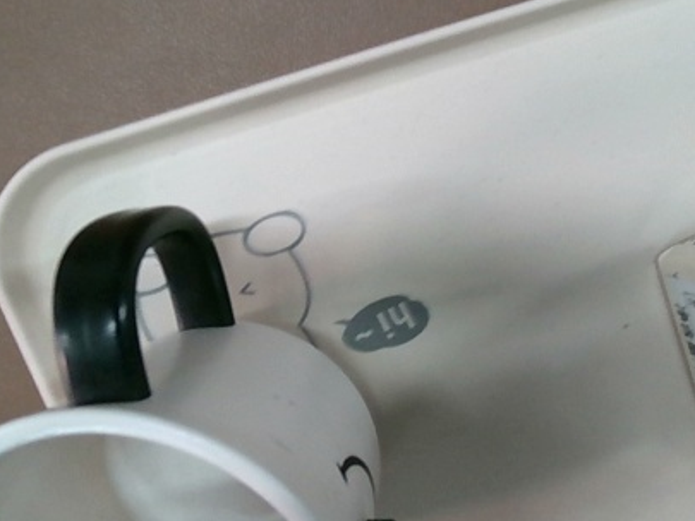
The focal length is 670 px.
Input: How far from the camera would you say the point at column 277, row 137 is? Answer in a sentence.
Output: Looking through the camera, the point at column 277, row 137 is about 0.207 m away.
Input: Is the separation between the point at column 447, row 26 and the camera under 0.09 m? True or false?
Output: false
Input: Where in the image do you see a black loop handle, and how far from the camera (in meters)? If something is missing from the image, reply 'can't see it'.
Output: column 124, row 304, 0.124 m
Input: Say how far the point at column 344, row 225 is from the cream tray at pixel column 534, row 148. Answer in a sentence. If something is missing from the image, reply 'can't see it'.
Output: The point at column 344, row 225 and the cream tray at pixel column 534, row 148 sit about 0.064 m from each other.
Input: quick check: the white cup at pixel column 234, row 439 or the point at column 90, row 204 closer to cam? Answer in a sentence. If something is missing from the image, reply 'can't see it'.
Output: Between the white cup at pixel column 234, row 439 and the point at column 90, row 204, the lens is nearest to the white cup at pixel column 234, row 439.
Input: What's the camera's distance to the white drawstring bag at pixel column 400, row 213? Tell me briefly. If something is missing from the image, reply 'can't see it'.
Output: can't see it
